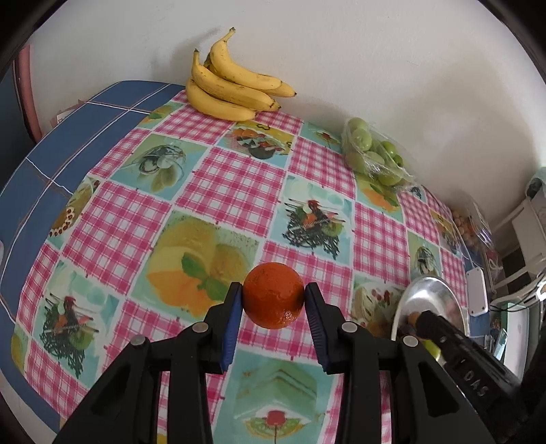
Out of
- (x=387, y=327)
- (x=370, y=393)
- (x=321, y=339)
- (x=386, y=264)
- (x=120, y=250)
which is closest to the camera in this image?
(x=370, y=393)

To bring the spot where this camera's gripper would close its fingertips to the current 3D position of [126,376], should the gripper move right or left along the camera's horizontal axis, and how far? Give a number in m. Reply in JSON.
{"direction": "left", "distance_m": 0.048}

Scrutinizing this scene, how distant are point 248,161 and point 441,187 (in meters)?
0.531

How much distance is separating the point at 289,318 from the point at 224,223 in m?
0.164

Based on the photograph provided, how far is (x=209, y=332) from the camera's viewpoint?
6.9 cm

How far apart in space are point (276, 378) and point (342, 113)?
496 millimetres

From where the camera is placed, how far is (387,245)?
12.06 inches

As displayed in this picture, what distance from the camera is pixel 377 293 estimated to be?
0.258m

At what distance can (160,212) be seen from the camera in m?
0.229

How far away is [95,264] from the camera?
0.174 m

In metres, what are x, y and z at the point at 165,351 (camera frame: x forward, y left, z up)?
(0.062, 0.039, -0.043)

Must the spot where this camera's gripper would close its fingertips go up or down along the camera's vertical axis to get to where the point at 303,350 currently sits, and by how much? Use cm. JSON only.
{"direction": "down", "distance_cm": 8.9}

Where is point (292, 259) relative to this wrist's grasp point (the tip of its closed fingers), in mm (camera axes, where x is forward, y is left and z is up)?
(118, -24, 6)

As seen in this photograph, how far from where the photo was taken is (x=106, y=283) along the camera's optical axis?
171 mm

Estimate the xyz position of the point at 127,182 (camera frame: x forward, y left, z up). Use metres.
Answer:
(0.232, 0.199, 0.072)

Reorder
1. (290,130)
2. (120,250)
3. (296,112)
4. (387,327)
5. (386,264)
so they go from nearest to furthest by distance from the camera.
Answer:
(120,250)
(387,327)
(386,264)
(290,130)
(296,112)

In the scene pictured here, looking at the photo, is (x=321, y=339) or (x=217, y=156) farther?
(x=217, y=156)

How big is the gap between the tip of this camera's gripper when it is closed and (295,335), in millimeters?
107

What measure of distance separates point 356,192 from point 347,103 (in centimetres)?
21.8

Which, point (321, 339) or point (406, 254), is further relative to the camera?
point (406, 254)

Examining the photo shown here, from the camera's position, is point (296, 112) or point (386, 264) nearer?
point (386, 264)

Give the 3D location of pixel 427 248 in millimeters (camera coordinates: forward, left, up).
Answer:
(336, -312, -26)

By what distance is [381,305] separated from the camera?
25.0cm

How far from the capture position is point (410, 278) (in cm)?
29.0

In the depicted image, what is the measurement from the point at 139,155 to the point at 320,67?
1.257ft

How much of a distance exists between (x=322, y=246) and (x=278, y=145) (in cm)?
19.8

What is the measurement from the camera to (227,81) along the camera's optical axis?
1.014 feet
